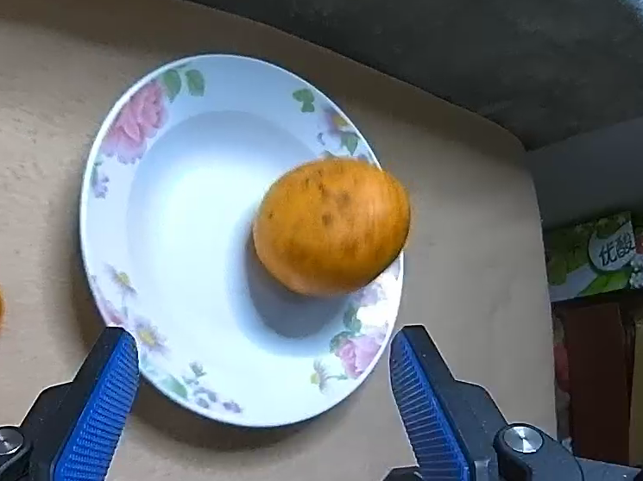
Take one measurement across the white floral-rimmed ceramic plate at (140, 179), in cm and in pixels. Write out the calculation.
Real size: about 17.4 cm
Edge pixels: (190, 56), (283, 426)
Size in pixels = sqrt((283 - 190)^2 + (426 - 56)^2) = 382 px
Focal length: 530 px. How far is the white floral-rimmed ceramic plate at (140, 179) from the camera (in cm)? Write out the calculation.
Depth = focal length * real size / size in pixels = 530 * 17.4 / 382 = 24.1 cm
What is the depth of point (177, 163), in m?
0.247
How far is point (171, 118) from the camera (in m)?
0.241
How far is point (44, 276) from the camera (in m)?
0.207
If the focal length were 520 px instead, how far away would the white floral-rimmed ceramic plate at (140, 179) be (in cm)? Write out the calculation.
Depth = focal length * real size / size in pixels = 520 * 17.4 / 382 = 23.7 cm
